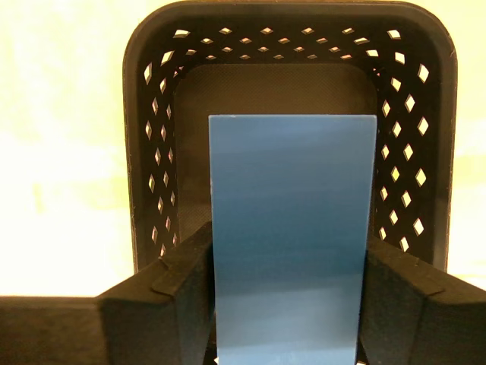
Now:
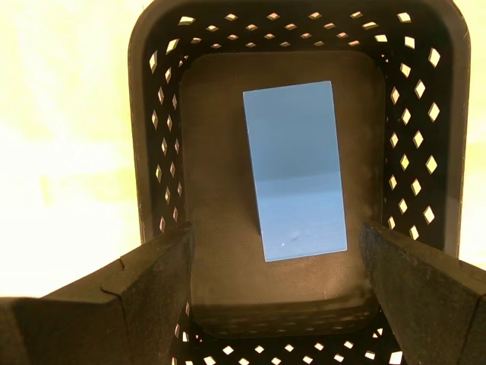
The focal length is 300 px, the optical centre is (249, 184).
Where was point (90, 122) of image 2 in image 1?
[84, 131]
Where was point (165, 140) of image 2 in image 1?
[158, 150]
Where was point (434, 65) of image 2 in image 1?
[423, 80]
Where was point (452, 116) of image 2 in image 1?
[441, 131]
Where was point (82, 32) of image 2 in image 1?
[77, 41]
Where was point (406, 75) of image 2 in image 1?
[397, 89]
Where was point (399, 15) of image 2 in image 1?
[389, 32]
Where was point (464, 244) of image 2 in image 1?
[453, 254]
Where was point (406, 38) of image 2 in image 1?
[396, 54]
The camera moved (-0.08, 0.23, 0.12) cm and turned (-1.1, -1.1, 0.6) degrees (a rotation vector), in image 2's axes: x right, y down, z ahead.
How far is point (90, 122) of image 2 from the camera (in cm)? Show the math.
Same point in image 1: (84, 131)
Lens distortion: small
Corrected for the turn = (84, 131) rotated by (1.1, 1.1, -0.6) degrees = (90, 127)
Parallax in y = 127 − 122 = 5 px, too small to triangulate
Depth ≈ 17.5 cm
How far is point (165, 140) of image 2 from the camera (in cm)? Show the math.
Same point in image 1: (158, 150)
Lens distortion: small
Corrected for the turn = (158, 150) rotated by (1.1, 1.1, -0.6) degrees = (164, 145)
Parallax in y = 145 − 140 = 5 px, too small to triangulate
Depth ≈ 14.6 cm
